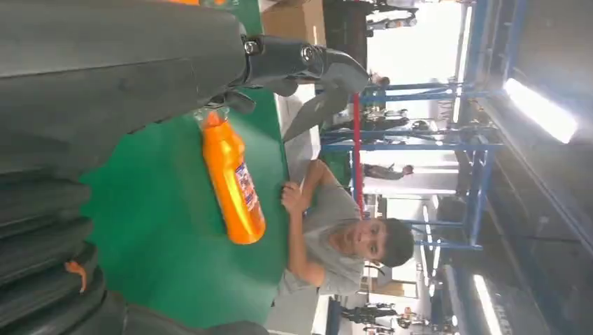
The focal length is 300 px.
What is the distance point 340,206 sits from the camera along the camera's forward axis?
1.09 metres

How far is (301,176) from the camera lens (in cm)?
114.6

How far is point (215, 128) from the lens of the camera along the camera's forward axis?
0.49 m

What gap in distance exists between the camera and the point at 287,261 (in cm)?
97.6

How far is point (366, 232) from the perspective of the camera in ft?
2.96

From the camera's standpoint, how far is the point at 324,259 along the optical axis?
3.336ft

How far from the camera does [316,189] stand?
3.831 ft

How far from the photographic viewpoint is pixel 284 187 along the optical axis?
92.0cm
